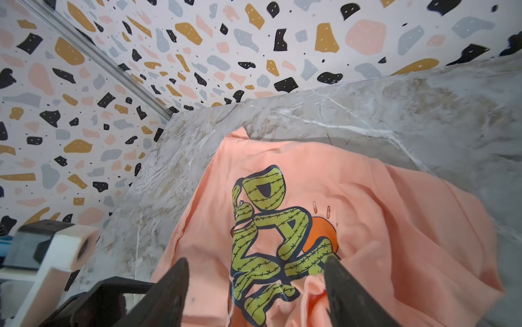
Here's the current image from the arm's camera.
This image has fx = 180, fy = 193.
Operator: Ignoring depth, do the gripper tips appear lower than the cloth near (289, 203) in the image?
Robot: yes
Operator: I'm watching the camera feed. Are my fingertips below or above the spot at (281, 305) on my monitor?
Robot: above
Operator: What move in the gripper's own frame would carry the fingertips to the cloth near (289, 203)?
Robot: right by 5.2 centimetres, down by 9.5 centimetres and forward by 16.5 centimetres
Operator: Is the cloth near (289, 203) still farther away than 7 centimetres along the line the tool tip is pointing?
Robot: yes
